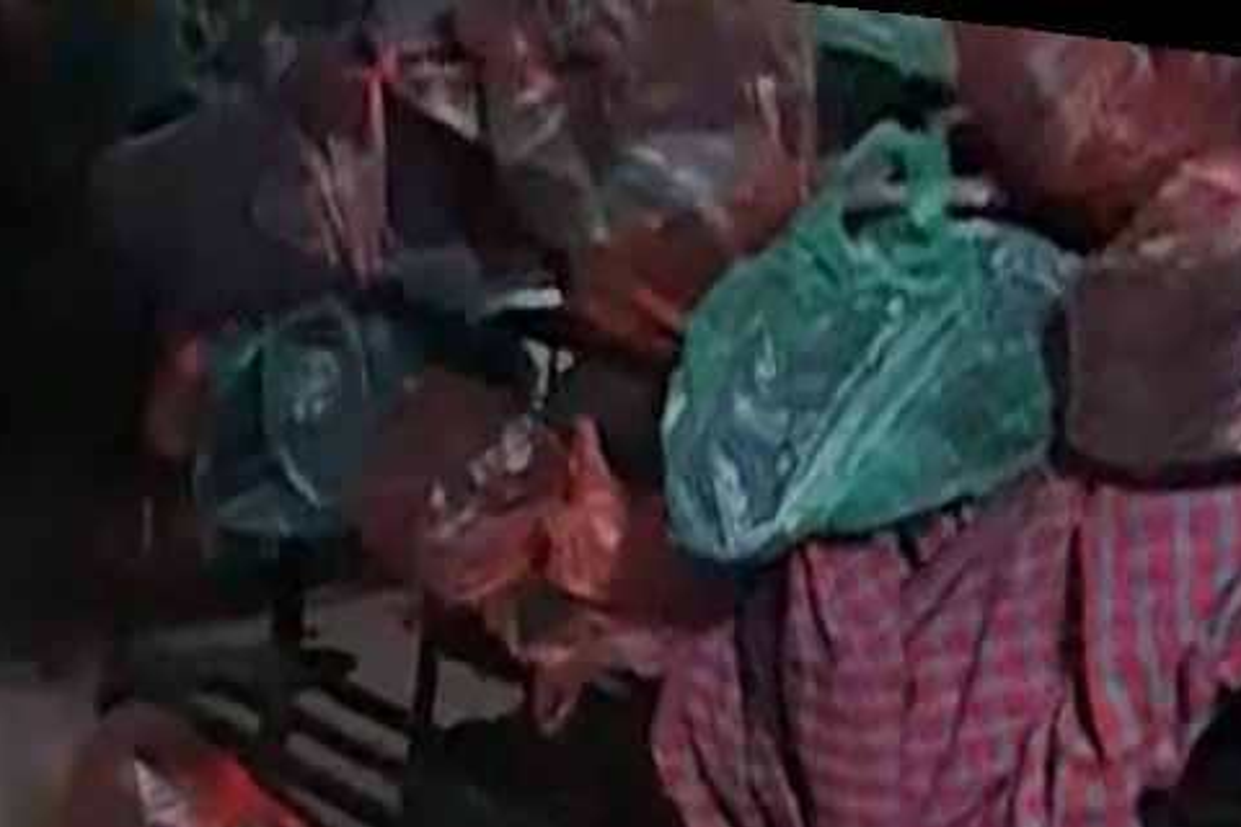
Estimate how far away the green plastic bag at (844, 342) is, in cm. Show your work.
Opposite edges: (874, 125), (874, 531)
True size ≈ 27.6 cm
Size in the image = 531 - 125 = 406 px
Focal length ≈ 2030 px
Distance from the camera = focal length · true size / size in the image = 2030 · 27.6 / 406 = 138.0 cm
